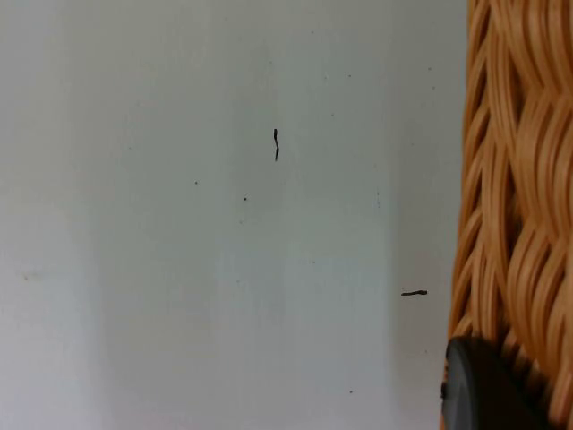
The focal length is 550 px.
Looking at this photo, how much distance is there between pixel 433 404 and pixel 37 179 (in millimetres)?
205

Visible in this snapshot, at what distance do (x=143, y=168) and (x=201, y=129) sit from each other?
0.093 ft

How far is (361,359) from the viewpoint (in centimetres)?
25.6

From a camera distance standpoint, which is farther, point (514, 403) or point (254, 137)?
point (254, 137)

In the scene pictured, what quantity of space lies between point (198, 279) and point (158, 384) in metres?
0.047

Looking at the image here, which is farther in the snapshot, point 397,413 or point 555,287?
point 397,413

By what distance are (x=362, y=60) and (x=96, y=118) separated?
113 mm

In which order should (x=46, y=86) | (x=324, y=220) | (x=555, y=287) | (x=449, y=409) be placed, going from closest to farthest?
(x=555, y=287) < (x=449, y=409) < (x=46, y=86) < (x=324, y=220)

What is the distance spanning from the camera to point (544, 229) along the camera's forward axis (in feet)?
0.301

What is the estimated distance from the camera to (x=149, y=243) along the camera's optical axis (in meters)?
0.223

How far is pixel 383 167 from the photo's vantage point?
0.248 metres

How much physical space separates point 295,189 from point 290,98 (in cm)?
3.9

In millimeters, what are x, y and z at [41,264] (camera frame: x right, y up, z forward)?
(-95, -15, 211)

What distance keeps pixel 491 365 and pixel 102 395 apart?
17.0 cm

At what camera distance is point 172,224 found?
225 mm

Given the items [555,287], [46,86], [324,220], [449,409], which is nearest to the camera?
[555,287]

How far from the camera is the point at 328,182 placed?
0.791ft

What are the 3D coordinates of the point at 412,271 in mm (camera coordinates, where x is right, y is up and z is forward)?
(57, -22, 257)

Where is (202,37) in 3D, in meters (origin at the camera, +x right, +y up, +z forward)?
(-0.035, 0.075, 0.220)

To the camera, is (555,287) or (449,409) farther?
(449,409)

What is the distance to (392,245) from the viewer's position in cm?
25.3

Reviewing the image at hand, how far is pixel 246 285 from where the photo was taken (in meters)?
0.238

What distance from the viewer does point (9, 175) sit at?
20.4 cm
